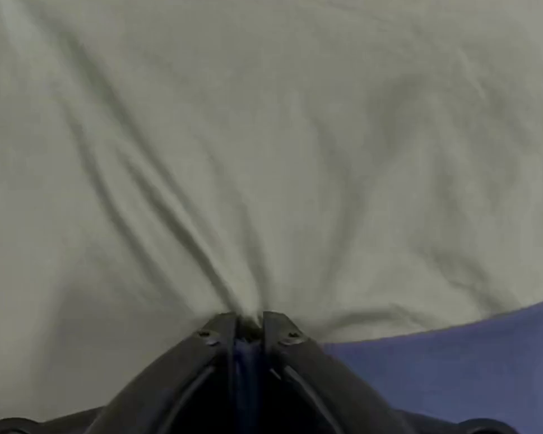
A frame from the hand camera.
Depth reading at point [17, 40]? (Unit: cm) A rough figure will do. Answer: 15 cm.
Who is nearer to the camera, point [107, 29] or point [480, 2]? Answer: Point [107, 29].
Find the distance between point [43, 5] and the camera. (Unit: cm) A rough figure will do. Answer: 18 cm.
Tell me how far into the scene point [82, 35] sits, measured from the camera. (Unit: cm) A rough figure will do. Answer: 16 cm.
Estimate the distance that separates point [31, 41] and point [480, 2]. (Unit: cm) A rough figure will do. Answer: 44 cm.
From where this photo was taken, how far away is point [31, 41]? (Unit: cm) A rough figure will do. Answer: 15 cm.
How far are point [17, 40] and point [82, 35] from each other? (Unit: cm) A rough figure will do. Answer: 6 cm.
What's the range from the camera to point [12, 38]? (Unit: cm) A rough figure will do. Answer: 15 cm.
